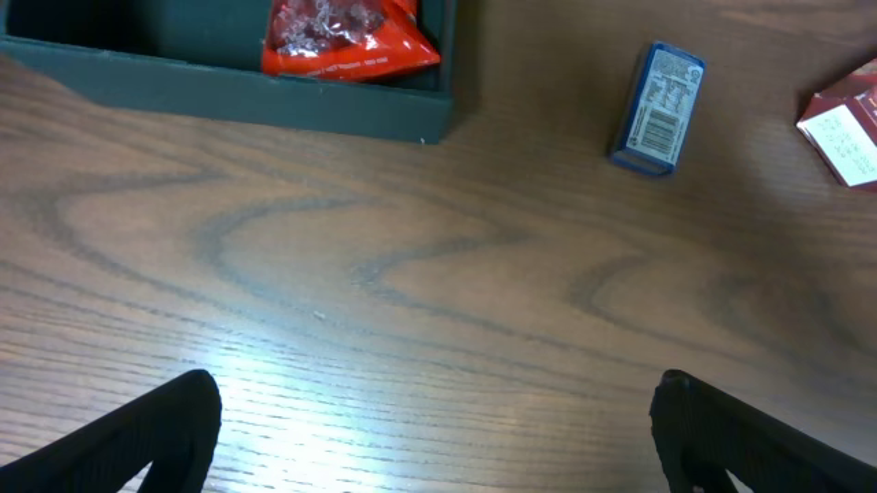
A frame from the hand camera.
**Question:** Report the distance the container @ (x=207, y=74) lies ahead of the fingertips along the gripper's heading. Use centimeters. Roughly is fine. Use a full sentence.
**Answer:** For the fingertips to be even with the container @ (x=207, y=74), the arm must advance 14 centimeters.

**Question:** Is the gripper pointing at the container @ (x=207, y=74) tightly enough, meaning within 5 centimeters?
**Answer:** no

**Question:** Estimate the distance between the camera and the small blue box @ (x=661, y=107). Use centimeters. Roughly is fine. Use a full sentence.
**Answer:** From the lens, the small blue box @ (x=661, y=107) is about 28 centimeters away.

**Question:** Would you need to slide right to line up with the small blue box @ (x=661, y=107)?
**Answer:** yes

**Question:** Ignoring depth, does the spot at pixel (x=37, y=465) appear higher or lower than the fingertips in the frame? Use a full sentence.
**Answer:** In the frame, the spot at pixel (x=37, y=465) appears lower than the fingertips.

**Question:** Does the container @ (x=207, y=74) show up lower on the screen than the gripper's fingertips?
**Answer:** No.

